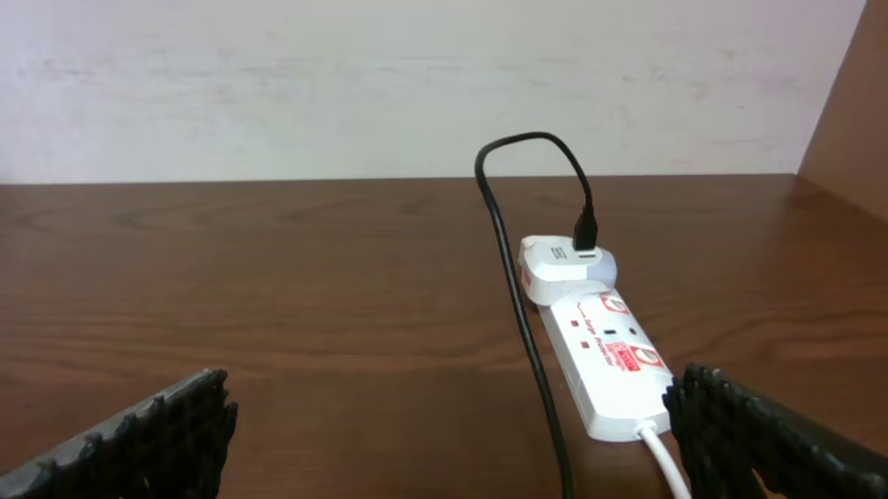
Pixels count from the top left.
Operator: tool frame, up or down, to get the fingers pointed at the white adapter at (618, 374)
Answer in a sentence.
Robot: Move down.
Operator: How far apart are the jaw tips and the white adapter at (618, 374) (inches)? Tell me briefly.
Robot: Around 8.8 inches to the white adapter at (618, 374).
